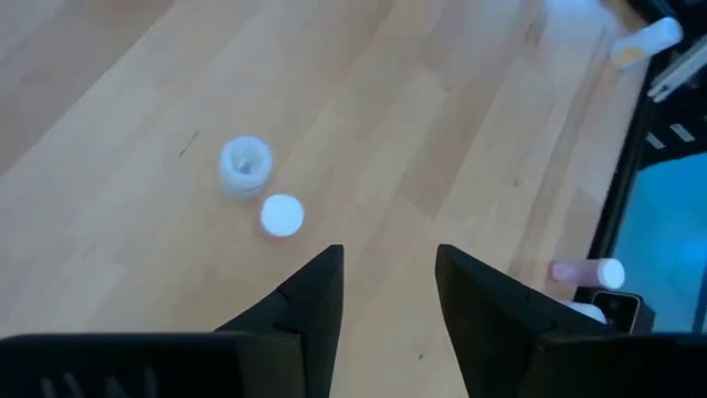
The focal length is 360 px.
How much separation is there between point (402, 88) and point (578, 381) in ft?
1.067

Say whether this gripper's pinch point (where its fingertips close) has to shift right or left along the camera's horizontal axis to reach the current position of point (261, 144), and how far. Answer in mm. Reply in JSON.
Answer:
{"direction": "left", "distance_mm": 71}

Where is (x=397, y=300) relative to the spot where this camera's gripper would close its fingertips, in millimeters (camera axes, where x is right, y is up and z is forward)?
(25, -65, 198)

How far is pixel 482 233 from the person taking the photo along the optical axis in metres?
0.349

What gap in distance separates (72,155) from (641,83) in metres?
0.640

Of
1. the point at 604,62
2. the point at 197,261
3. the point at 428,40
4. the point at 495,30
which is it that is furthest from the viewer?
the point at 604,62

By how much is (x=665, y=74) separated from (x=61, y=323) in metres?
0.704

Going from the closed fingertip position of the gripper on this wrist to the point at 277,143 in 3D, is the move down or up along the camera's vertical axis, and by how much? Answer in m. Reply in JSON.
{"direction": "up", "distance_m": 0.067}

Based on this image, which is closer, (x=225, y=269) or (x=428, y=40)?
(x=225, y=269)

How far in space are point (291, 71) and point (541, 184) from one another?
0.937 ft

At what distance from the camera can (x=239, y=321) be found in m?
0.063

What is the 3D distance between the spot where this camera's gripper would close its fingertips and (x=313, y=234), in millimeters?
187

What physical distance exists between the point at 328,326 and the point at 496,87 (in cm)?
37.2

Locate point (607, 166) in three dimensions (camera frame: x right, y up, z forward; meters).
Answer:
(0.304, 0.044, 0.429)

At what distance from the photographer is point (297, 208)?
0.229 meters

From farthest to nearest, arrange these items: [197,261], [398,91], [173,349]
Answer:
[398,91]
[197,261]
[173,349]

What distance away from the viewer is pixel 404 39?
0.351 meters

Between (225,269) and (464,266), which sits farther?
(225,269)

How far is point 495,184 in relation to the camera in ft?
1.193

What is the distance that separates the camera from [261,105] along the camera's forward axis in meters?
0.292

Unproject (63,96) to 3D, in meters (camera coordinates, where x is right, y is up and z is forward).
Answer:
(-0.203, 0.073, 0.244)

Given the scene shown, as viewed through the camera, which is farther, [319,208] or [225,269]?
[319,208]

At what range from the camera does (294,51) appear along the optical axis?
30.9 cm

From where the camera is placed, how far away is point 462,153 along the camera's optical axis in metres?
0.355

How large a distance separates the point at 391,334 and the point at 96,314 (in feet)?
0.706

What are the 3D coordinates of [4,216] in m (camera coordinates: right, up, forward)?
(-0.223, -0.009, 0.224)

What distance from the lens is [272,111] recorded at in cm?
29.4
